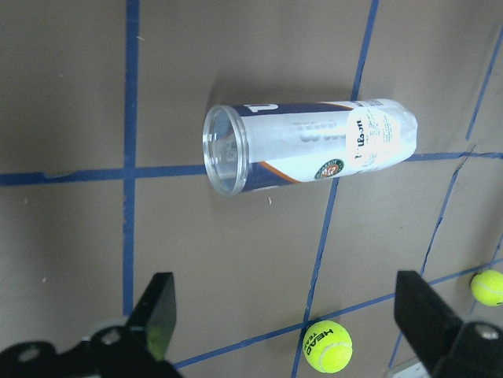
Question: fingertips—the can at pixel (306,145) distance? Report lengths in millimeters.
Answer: 171

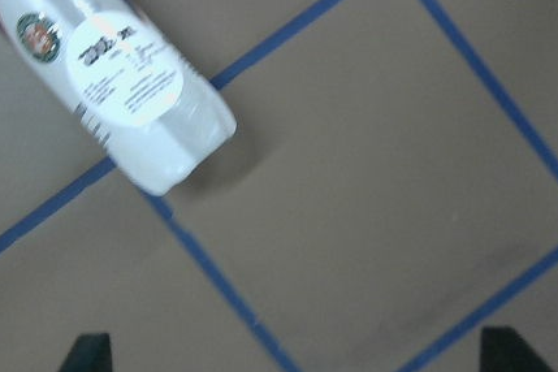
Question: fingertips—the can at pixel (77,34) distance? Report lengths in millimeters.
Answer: 235

